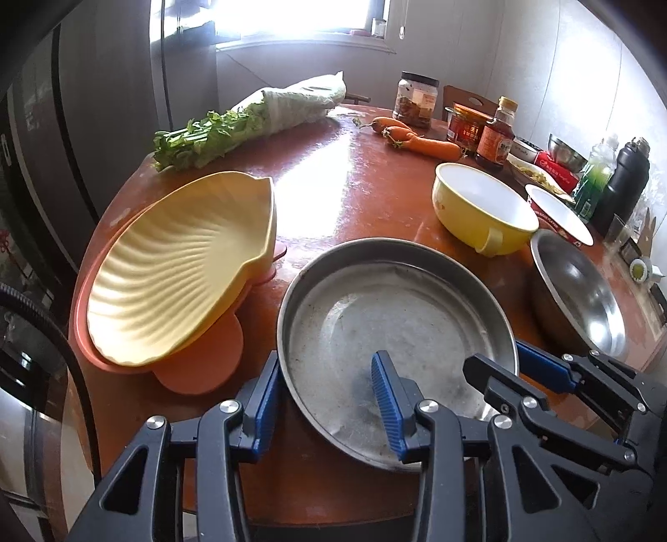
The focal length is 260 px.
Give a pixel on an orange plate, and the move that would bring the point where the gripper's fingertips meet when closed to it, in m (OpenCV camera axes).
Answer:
[204,370], offset (-0.054, -0.001, -0.034)

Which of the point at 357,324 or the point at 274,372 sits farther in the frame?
the point at 357,324

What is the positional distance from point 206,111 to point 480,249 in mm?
1256

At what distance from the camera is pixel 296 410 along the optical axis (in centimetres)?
11.6

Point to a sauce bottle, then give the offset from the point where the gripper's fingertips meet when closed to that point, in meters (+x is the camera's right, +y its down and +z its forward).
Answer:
[495,133], offset (0.291, -0.313, 0.186)

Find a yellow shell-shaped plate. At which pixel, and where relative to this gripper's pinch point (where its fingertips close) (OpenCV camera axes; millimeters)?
[179,267], offset (-100, -51, 18)

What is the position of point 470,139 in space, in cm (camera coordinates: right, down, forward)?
(27.5, -30.0, 38.3)

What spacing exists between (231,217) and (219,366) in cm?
10.8

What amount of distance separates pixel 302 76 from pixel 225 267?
1.371 m

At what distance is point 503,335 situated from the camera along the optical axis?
0.131 m

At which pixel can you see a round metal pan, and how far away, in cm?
(396, 308), 15.5 cm

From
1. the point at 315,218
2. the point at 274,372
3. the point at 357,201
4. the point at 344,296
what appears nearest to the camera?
the point at 274,372

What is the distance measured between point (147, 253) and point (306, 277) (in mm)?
129

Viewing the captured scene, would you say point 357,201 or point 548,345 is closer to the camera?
point 548,345

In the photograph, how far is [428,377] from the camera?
0.128 m

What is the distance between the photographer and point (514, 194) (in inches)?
8.23

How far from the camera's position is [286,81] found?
0.974 m

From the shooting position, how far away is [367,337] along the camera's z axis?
0.142m

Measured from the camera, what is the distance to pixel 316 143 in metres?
0.340

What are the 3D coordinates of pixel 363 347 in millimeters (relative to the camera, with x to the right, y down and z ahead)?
(18, 31, 138)

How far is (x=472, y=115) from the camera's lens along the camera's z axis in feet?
1.148

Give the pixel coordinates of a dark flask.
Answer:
[629,179]
